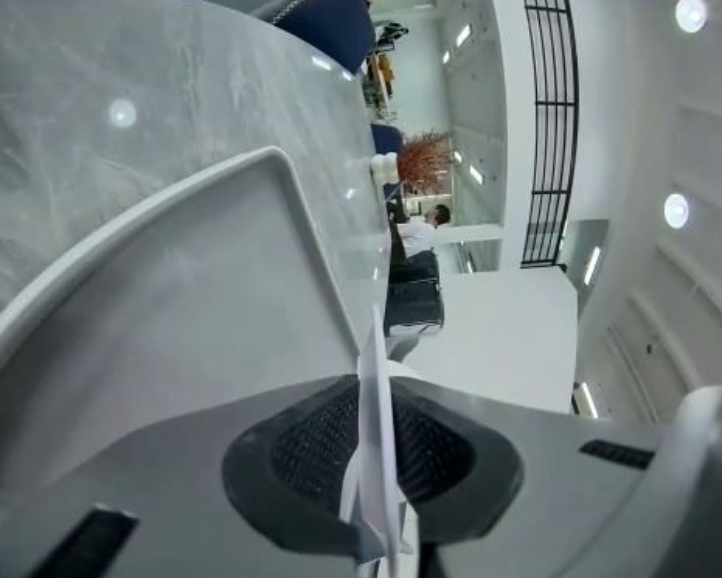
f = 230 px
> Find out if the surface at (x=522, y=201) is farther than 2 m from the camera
yes
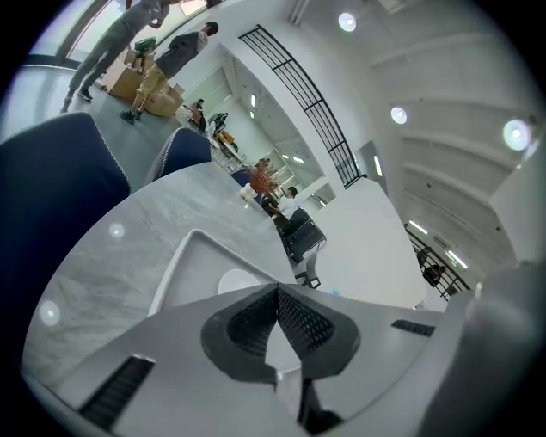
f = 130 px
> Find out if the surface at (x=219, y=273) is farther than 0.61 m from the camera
no
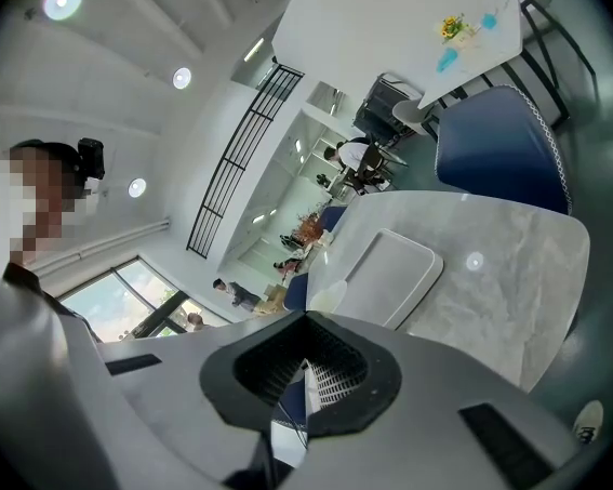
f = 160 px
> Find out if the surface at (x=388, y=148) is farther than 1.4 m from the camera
yes
